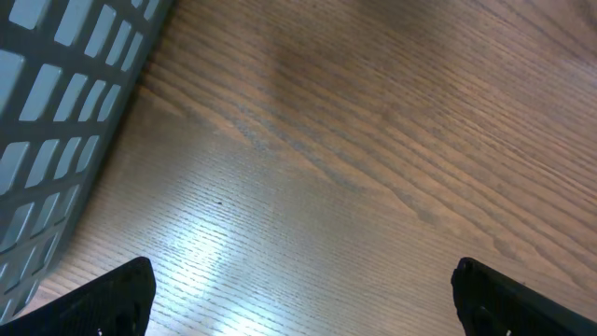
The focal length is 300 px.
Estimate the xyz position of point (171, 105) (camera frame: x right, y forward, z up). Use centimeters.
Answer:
(-10.7, 24.8, 5.2)

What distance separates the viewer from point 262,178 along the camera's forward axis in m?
0.260

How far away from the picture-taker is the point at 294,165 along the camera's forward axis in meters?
0.261

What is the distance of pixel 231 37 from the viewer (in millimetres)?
247

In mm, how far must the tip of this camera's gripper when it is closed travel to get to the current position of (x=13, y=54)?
125

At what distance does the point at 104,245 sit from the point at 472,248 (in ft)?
1.082

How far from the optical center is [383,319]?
11.12 inches

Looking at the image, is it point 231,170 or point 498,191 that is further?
point 498,191

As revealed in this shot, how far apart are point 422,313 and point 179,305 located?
223 mm

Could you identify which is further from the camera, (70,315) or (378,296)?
(378,296)

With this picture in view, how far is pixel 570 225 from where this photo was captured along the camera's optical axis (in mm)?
288

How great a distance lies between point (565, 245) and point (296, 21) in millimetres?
328

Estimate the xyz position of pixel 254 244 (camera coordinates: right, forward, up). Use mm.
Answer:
(-41, 266, -66)

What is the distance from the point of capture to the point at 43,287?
0.255 m

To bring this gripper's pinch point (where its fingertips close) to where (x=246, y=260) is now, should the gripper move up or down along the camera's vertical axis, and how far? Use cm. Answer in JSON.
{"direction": "down", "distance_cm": 4.7}

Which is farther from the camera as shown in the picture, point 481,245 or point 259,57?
point 481,245

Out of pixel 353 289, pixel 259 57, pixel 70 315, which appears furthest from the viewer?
pixel 353 289

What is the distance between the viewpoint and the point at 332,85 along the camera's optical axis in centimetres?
25.7

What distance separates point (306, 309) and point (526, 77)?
0.290 meters

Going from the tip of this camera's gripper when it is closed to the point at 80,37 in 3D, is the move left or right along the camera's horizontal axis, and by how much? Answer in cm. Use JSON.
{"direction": "left", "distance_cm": 9.9}

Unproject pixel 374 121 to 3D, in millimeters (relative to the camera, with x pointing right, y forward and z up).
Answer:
(64, 263, 41)

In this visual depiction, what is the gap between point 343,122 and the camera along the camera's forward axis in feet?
0.858

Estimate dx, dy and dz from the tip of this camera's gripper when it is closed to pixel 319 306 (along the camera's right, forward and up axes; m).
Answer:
(0.018, 0.181, -0.092)

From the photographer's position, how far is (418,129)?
26.7cm

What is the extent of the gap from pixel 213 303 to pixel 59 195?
151 millimetres

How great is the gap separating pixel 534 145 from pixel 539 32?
0.101 m

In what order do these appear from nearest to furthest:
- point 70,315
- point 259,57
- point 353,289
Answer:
point 70,315 → point 259,57 → point 353,289
